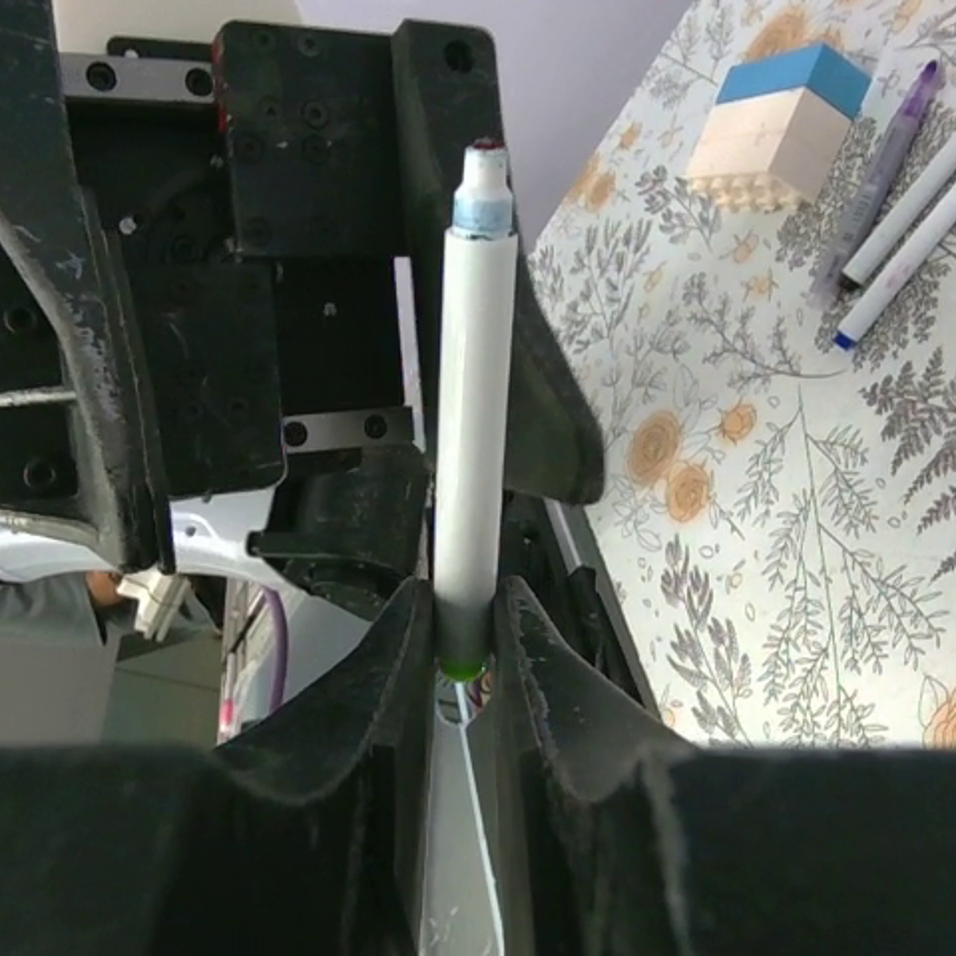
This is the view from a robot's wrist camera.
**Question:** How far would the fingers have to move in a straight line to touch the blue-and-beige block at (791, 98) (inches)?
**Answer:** 12.6 inches

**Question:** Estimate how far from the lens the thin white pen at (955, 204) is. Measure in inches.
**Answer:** 12.2 inches

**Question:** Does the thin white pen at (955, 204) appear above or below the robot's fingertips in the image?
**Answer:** above

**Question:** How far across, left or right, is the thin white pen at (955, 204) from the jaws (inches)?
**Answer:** 7.0 inches to the right

